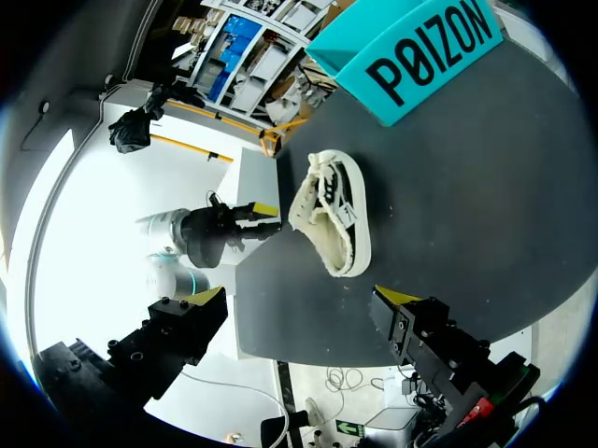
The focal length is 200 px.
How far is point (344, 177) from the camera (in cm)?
34.3
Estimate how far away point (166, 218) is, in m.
0.326
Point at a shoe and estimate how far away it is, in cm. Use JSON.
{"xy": [329, 209], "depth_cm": 29.6}
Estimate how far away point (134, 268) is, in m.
1.078
